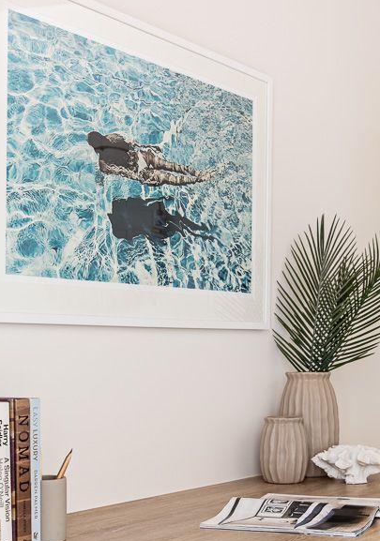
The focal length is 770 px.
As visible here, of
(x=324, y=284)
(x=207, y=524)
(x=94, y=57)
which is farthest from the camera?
(x=324, y=284)

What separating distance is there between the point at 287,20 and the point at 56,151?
973 mm

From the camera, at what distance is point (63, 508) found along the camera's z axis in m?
1.30

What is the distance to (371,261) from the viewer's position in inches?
84.8

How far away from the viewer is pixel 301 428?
184cm

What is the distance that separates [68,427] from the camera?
5.06ft

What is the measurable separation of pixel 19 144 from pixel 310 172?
3.34 feet

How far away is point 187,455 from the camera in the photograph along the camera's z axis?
1.79 meters

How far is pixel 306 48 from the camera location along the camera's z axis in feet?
7.45

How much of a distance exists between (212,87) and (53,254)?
0.65 metres

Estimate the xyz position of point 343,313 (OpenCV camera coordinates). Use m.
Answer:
(0.40, 0.11, 1.96)

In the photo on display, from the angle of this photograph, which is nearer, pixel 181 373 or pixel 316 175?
pixel 181 373

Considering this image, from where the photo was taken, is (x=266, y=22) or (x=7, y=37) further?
(x=266, y=22)

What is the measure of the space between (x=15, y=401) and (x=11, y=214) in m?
0.40

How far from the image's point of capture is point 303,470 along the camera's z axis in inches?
72.6

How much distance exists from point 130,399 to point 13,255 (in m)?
0.42

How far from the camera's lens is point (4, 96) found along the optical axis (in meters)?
1.48

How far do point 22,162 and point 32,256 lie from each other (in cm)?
18

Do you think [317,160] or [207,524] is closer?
[207,524]

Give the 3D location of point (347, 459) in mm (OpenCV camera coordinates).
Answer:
(375, 451, 1792)

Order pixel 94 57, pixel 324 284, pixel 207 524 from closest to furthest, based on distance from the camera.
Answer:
pixel 207 524 < pixel 94 57 < pixel 324 284

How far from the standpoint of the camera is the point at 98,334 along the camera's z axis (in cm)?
161

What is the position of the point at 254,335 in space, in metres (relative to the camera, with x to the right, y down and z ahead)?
(0.17, 0.17, 2.00)
